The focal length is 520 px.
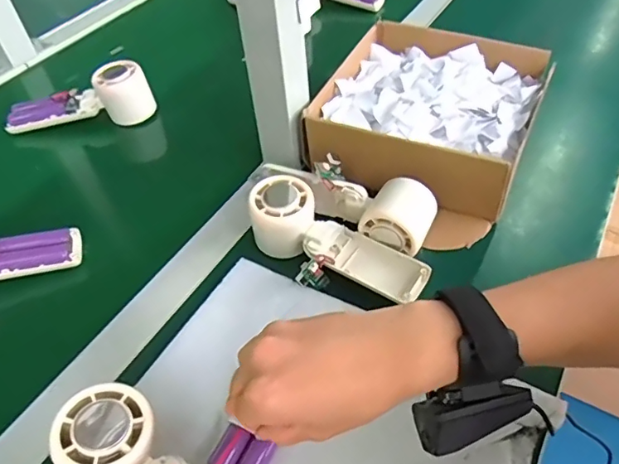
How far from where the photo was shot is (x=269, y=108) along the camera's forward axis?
50.1cm

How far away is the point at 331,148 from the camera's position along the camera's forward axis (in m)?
0.501

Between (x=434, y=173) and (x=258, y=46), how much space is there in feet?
0.628

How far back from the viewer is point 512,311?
311 millimetres

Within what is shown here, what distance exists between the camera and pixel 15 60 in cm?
71.5

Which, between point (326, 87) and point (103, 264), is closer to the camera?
point (326, 87)

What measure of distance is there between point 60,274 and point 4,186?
0.432 meters

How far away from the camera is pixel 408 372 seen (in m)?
0.277

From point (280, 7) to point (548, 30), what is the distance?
0.996 meters

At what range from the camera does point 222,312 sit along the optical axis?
1.412 feet

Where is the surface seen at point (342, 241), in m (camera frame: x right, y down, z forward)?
(0.029, 0.008, 0.452)

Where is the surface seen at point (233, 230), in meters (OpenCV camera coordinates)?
(-0.073, -0.001, 0.510)

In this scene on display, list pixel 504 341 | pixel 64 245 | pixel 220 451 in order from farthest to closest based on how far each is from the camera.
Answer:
pixel 64 245, pixel 220 451, pixel 504 341

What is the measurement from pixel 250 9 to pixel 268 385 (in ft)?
1.004

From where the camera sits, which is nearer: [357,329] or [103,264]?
[357,329]

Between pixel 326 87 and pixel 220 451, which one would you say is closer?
pixel 220 451

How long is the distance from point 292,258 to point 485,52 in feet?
1.070

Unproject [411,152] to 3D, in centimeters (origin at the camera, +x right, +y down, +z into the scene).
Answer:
(9.2, -7.2, 46.4)

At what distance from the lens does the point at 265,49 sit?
45.0cm

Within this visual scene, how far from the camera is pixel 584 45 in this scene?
44.40 inches

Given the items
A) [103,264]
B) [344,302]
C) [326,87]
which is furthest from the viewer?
[103,264]

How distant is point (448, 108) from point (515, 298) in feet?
0.841

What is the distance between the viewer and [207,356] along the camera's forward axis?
16.06 inches
